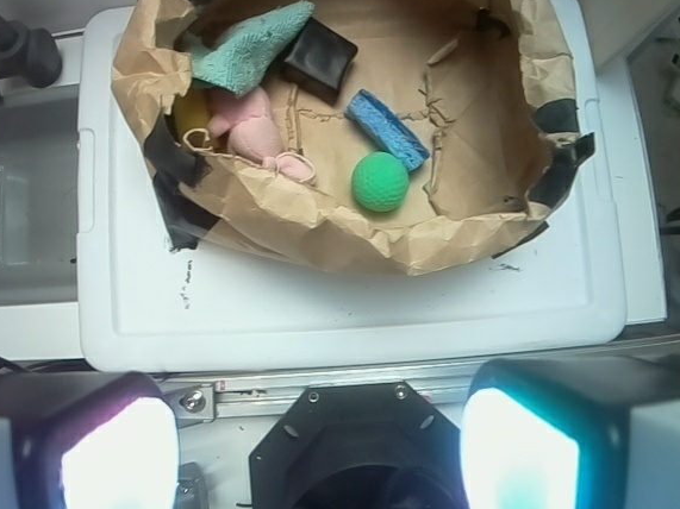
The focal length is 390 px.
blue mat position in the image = No blue mat visible.
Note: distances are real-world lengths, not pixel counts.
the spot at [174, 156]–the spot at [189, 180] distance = 1.4 centimeters.
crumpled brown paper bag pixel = [305, 222]
